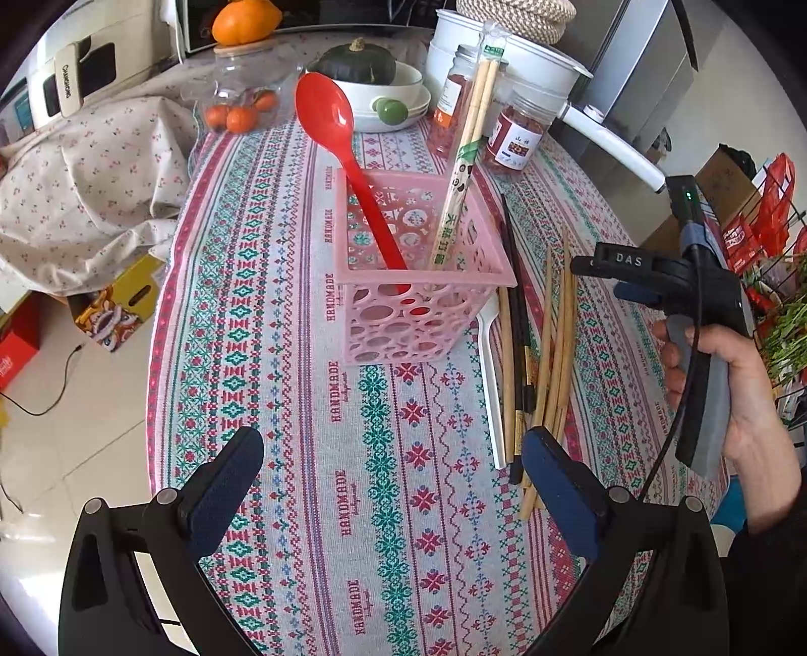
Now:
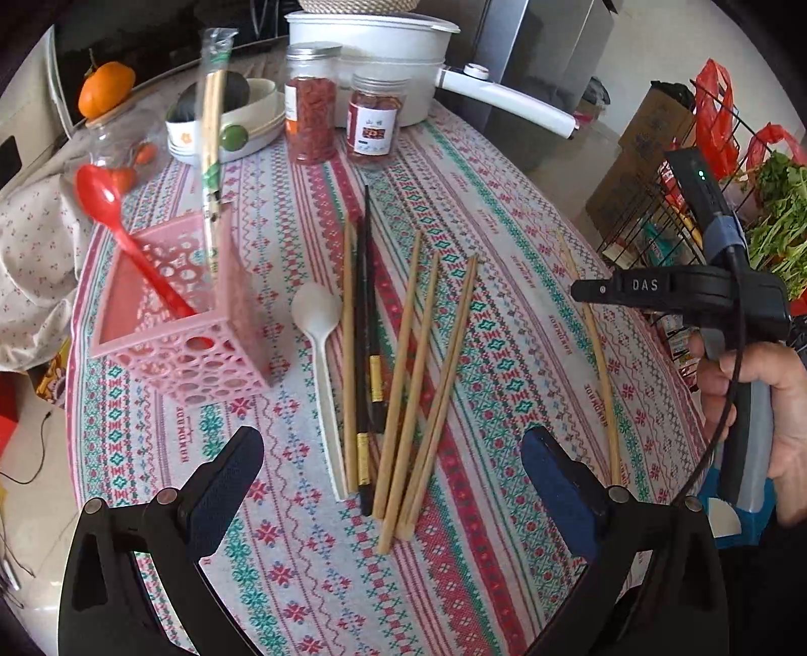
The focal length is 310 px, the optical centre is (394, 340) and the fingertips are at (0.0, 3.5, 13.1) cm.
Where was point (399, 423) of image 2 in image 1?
[542, 406]
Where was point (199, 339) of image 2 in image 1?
[460, 295]
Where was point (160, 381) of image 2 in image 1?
[362, 328]
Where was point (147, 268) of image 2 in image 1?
[374, 208]
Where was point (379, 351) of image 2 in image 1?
[529, 343]
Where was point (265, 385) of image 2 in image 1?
[442, 355]
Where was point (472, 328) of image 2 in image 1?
[589, 339]
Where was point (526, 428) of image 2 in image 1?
[619, 427]
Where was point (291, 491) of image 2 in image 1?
[453, 458]
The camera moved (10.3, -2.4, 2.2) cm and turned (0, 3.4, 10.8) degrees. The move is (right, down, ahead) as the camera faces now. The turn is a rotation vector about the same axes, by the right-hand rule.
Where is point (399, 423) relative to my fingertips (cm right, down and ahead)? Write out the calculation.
Match in image 1: (542, 406)
Lens distortion: too large to triangulate
Depth by eye ≈ 19.4 cm
Right of the camera = (x - centre x) * depth / focal length = (399 - 394) * 19.4 / 310 = 0.3 cm
Down from the camera = (y - centre y) * depth / focal length = (423 - 340) * 19.4 / 310 = 5.2 cm
Offset = (right, down, depth) - fingertips = (0.3, 5.2, 19.4) - (0.0, 3.5, 13.1) = (0.3, 1.7, 6.3) cm
Between the fingers? no
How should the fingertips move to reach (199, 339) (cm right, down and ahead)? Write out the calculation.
Match in image 1: (460, 295)
Lens distortion: too large to triangulate
Depth by eye ≈ 11.8 cm
Right of the camera ≈ -8.6 cm
Down from the camera ≈ -0.1 cm
Offset = (right, down, depth) - fingertips = (-8.6, -0.1, 11.8) - (0.0, 3.5, 13.1) = (-8.6, -3.6, -1.3) cm
Between the fingers? no
